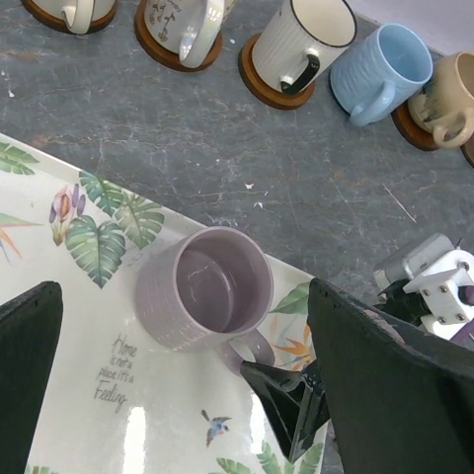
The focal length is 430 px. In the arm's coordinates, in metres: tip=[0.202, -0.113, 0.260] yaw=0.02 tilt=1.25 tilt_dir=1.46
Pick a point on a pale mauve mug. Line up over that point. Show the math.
Pale mauve mug: pixel (206, 285)
Where the gripper would land: (82, 350)
Error right in the picture ≈ 0.110 m
Error up in the picture ≈ 0.062 m
Picture right, in the arm's axes = (cos(yaw), sin(yaw)) = (cos(0.02), sin(0.02)) = (1.000, 0.020)
Picture up, in the arm's axes = (-sin(yaw), cos(yaw)) = (-0.020, 1.000)
Move = error right × picture right + error up × picture up = 0.110 × (1.000, 0.020) + 0.062 × (-0.020, 1.000) = (0.109, 0.064) m
Target = tip + move = (0.202, -0.113) + (0.109, 0.064) = (0.311, -0.049) m
Distance to move = √(0.109² + 0.064²) = 0.126 m
Already lined up (within 0.02 m)? 0.126 ≥ 0.02, so no
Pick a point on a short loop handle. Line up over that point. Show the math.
Short loop handle: pixel (290, 89)
Where the gripper would land: (82, 350)
Error right in the picture ≈ 0.204 m
Error up in the picture ≈ 0.289 m
Picture right, in the arm's axes = (cos(yaw), sin(yaw)) = (cos(0.02), sin(0.02)) = (1.000, 0.020)
Picture up, in the arm's axes = (-sin(yaw), cos(yaw)) = (-0.020, 1.000)
Move = error right × picture right + error up × picture up = 0.204 × (1.000, 0.020) + 0.289 × (-0.020, 1.000) = (0.198, 0.293) m
Target = tip + move = (0.202, -0.113) + (0.198, 0.293) = (0.400, 0.180) m
Distance to move = √(0.198² + 0.293²) = 0.354 m
Already lined up (within 0.02 m)? 0.354 ≥ 0.02, so no
